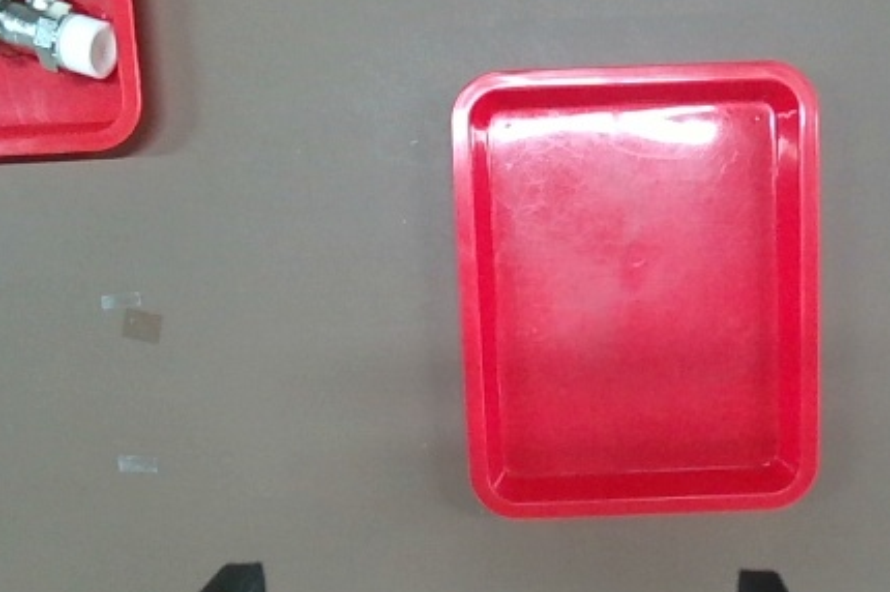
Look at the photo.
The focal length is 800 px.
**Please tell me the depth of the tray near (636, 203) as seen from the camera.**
61.0 cm, roughly.

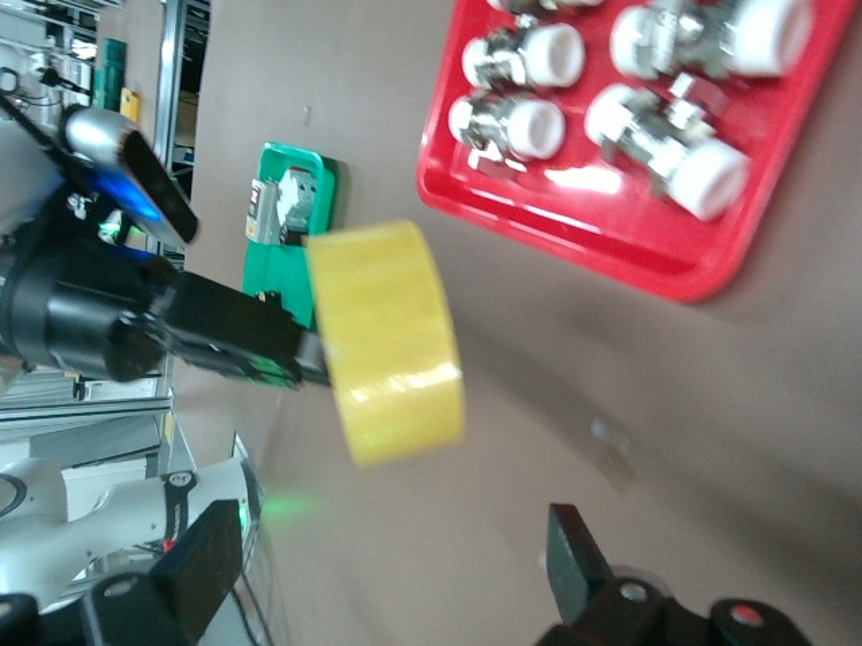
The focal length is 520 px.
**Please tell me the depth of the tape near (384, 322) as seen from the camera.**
22.6 cm, roughly.

